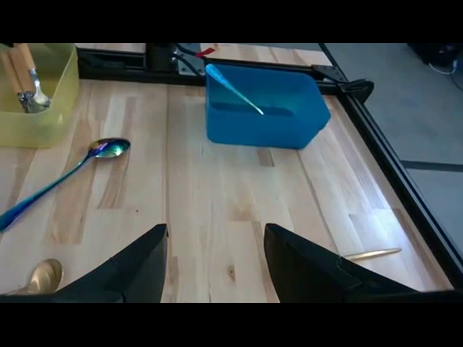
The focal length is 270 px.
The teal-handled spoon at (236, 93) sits 38.8 centimetres from the gripper's fingertips.
